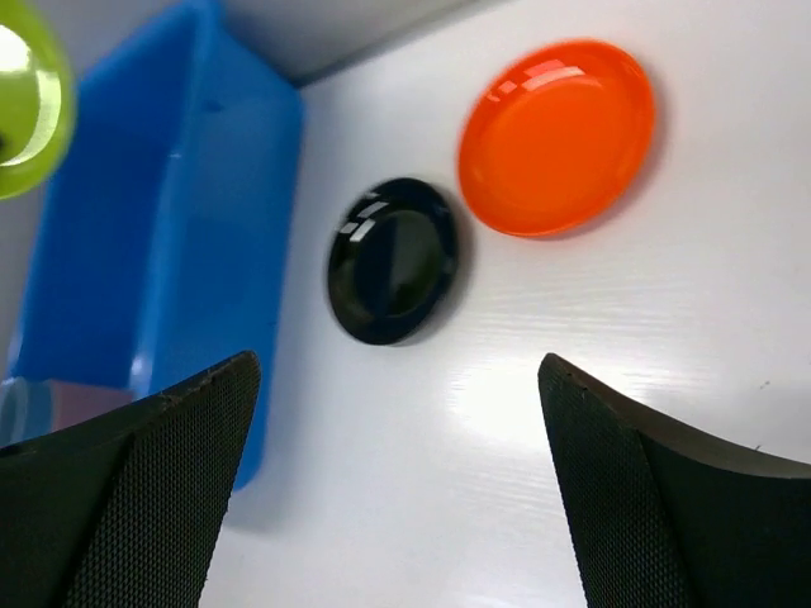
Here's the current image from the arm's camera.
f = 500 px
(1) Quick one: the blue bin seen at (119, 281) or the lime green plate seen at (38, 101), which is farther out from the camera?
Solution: The blue bin.
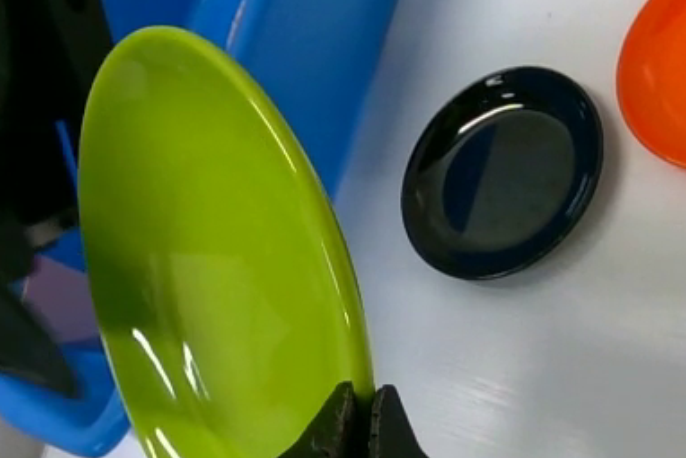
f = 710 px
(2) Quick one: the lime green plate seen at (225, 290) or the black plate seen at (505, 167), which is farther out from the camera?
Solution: The black plate.
